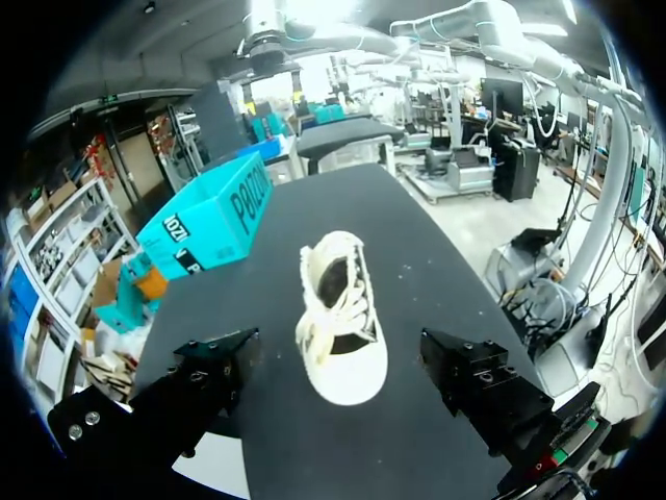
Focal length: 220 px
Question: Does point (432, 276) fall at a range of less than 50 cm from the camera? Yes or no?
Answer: Yes

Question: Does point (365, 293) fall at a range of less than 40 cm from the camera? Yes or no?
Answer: Yes

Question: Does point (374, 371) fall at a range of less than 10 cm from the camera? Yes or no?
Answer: No

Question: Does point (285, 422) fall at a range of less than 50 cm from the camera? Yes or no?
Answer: Yes

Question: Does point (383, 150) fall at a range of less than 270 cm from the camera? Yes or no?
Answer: Yes

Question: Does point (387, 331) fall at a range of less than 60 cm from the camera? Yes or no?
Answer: Yes

